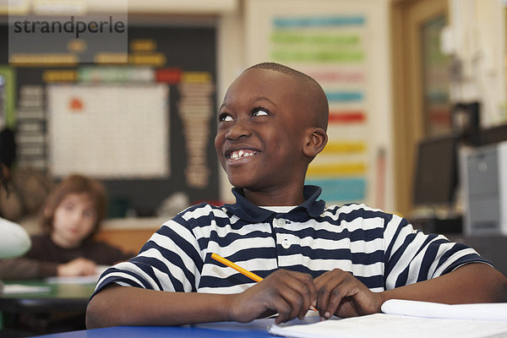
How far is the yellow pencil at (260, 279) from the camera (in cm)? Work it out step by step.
Edges: (211, 254), (316, 311)
True size across the line of sight ≈ 15.1 cm
Apparent size = √((316 - 211)² + (311 - 254)²) = 119 px
Focal length ≈ 1450 px
Depth = focal length × true size / apparent size = 1450 × 15.1 / 119 = 184.0 cm
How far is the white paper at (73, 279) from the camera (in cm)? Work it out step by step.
Edges: (46, 282), (109, 267)
True size across the line of sight ≈ 13.1 cm
Apparent size = √((109 - 46)² + (282 - 267)²) = 65 px
Depth = focal length × true size / apparent size = 1450 × 13.1 / 65 = 292.2 cm
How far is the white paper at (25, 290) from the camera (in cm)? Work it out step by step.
Edges: (2, 289), (49, 289)
True size across the line of sight ≈ 8.6 cm
Apparent size = 49 - 2 = 47 px
Depth = focal length × true size / apparent size = 1450 × 8.6 / 47 = 265.3 cm
